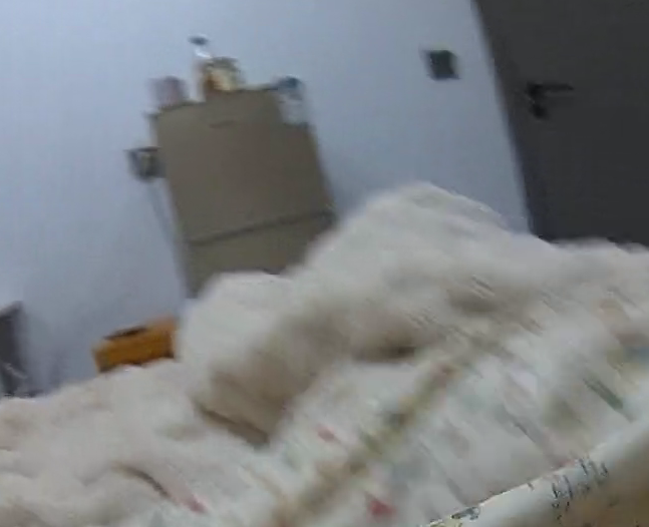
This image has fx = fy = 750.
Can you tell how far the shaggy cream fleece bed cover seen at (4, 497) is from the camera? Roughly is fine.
about 77 cm

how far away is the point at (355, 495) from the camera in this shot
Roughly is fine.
about 48 cm

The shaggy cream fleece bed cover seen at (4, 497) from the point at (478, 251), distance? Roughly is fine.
about 58 cm

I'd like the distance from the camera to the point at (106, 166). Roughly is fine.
about 218 cm

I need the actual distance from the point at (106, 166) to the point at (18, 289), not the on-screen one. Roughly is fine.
about 45 cm

